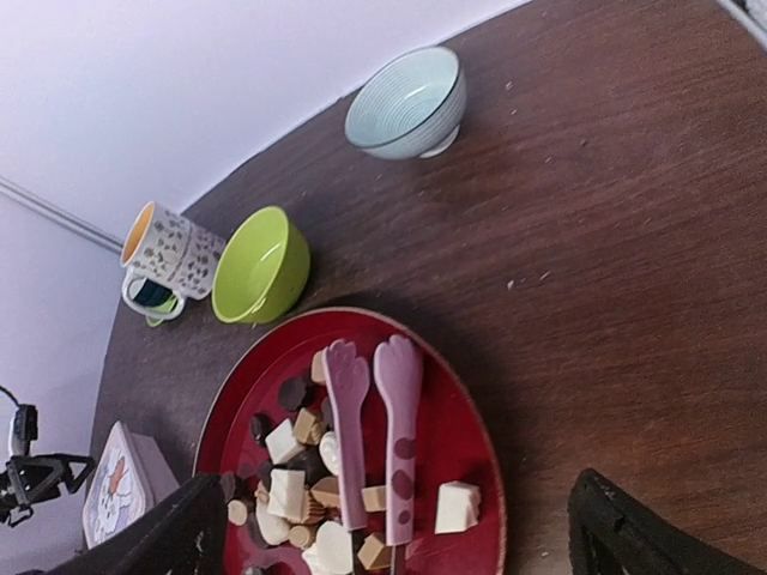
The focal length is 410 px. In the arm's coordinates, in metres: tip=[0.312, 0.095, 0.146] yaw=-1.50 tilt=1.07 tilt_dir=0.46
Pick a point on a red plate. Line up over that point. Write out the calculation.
Red plate: at (453, 449)
Where the gripper would land: (544, 490)
Gap right in the image ~ -0.052 m
Gap up in the image ~ 0.031 m
Image right, in the arm's axes = (cos(yaw), sin(yaw)) = (cos(-1.50), sin(-1.50)) = (0.071, -0.997)
Image up, in the arm's axes = (-sin(yaw), cos(yaw)) = (0.997, 0.071)
Move = gap right * image right + gap up * image up = -0.052 * (0.071, -0.997) + 0.031 * (0.997, 0.071) = (0.027, 0.054) m
Target = tip + move = (0.312, 0.095) + (0.027, 0.054) = (0.339, 0.149) m
Length of the move = sqrt(0.027**2 + 0.054**2) = 0.060 m
Lined up before moving (within 0.02 m)? 0.060 >= 0.02, so no
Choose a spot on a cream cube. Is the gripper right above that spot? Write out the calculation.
Cream cube: at (459, 497)
Where the gripper would land: (544, 490)
Gap right in the image ~ -0.038 m
Gap up in the image ~ 0.002 m
Image right, in the arm's axes = (cos(yaw), sin(yaw)) = (cos(-1.50), sin(-1.50)) = (0.071, -0.997)
Image up, in the arm's axes = (-sin(yaw), cos(yaw)) = (0.997, 0.071)
Move = gap right * image right + gap up * image up = -0.038 * (0.071, -0.997) + 0.002 * (0.997, 0.071) = (-0.001, 0.038) m
Target = tip + move = (0.312, 0.095) + (-0.001, 0.038) = (0.311, 0.133) m
Length of the move = sqrt((-0.001)**2 + 0.038**2) = 0.038 m
Lined up (within 0.02 m)? 0.038 >= 0.02, so no
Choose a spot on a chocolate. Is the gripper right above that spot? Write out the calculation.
Chocolate: at (294, 395)
Where the gripper would land: (544, 490)
Gap right in the image ~ -0.172 m
Gap up in the image ~ 0.079 m
Image right, in the arm's axes = (cos(yaw), sin(yaw)) = (cos(-1.50), sin(-1.50)) = (0.071, -0.997)
Image up, in the arm's axes = (-sin(yaw), cos(yaw)) = (0.997, 0.071)
Move = gap right * image right + gap up * image up = -0.172 * (0.071, -0.997) + 0.079 * (0.997, 0.071) = (0.067, 0.177) m
Target = tip + move = (0.312, 0.095) + (0.067, 0.177) = (0.379, 0.272) m
Length of the move = sqrt(0.067**2 + 0.177**2) = 0.189 m
Lined up (within 0.02 m)? 0.189 >= 0.02, so no
